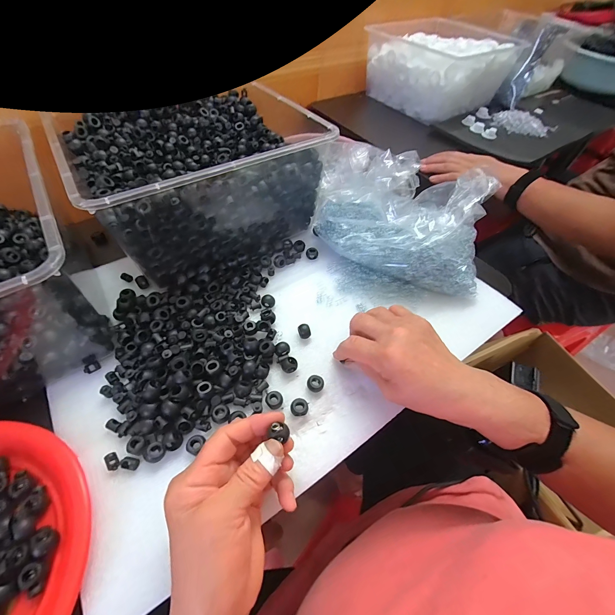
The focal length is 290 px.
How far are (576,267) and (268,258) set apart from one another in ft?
1.978

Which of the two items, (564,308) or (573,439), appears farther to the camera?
(564,308)

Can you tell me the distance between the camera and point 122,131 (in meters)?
0.396

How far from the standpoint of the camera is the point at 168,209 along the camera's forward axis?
30.7 cm

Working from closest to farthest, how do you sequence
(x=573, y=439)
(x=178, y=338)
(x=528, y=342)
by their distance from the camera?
(x=573, y=439) < (x=178, y=338) < (x=528, y=342)

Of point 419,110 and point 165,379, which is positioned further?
point 419,110

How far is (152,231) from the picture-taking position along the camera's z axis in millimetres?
310

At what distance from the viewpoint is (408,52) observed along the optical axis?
679 millimetres

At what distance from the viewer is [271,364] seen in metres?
0.331

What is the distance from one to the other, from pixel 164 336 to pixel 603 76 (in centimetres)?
116.9

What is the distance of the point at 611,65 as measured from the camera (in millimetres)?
703

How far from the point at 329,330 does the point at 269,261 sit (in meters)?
0.132

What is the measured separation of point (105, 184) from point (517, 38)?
37.07 inches

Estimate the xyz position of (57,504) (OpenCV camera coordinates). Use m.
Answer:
(-0.214, 0.169, 0.252)

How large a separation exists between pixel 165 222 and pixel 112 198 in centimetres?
5.8

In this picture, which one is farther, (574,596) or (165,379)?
(165,379)

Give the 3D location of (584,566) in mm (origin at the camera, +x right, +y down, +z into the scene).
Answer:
(168, 156, 178)

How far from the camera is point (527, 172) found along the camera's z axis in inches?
20.46

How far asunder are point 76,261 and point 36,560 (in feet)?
1.067

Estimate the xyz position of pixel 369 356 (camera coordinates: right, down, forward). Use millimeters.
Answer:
(56, 44, 265)

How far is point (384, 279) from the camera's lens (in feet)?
1.305

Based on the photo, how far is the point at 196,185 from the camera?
306 millimetres

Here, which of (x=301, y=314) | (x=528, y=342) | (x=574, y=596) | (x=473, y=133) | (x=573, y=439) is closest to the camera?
(x=574, y=596)
